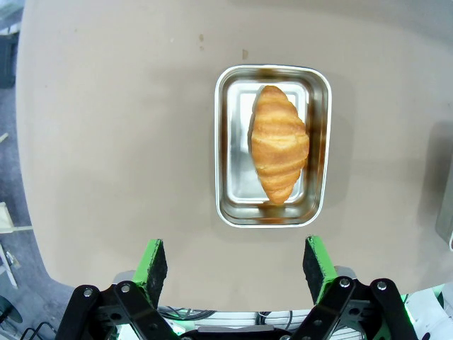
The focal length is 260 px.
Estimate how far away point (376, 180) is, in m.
0.34
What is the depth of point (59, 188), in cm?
35.2
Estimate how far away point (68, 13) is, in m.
0.28
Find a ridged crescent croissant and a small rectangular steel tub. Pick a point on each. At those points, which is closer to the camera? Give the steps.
Ridged crescent croissant: pixel (280, 142), depth ≈ 28.0 cm
Small rectangular steel tub: pixel (243, 205), depth ≈ 35.0 cm
Comparison: 28.0 < 35.0
Answer: ridged crescent croissant
